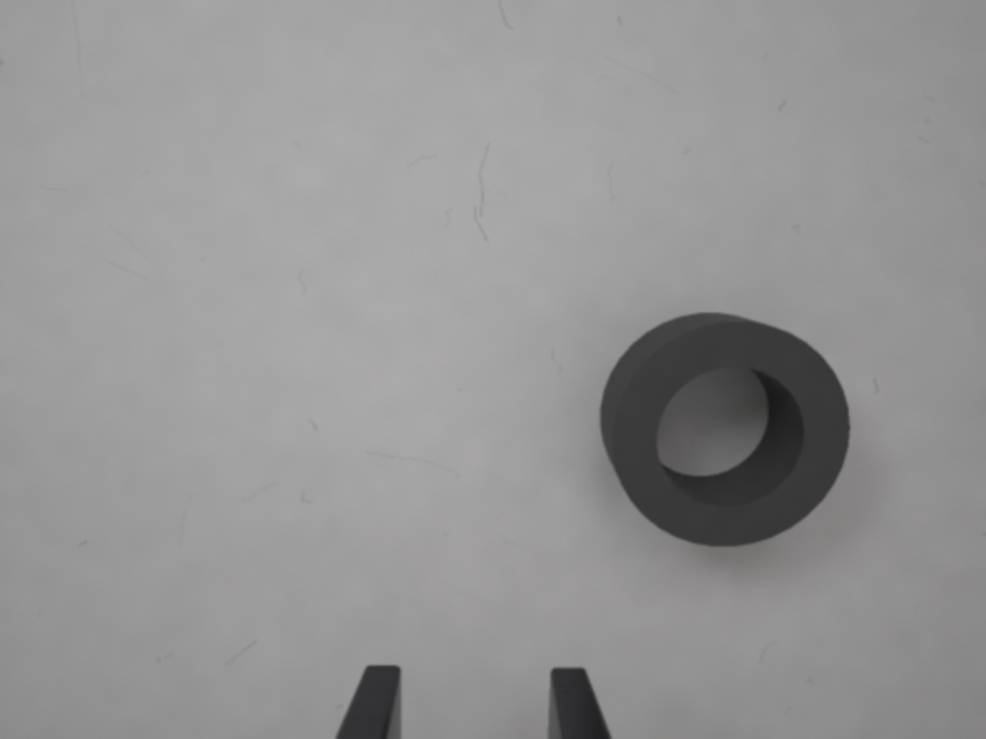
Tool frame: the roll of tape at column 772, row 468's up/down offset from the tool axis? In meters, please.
up: 0.045
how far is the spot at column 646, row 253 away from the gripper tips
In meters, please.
0.108
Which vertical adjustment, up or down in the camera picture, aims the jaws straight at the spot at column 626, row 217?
up
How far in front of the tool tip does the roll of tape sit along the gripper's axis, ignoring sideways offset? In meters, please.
0.022
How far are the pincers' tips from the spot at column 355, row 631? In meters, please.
0.053
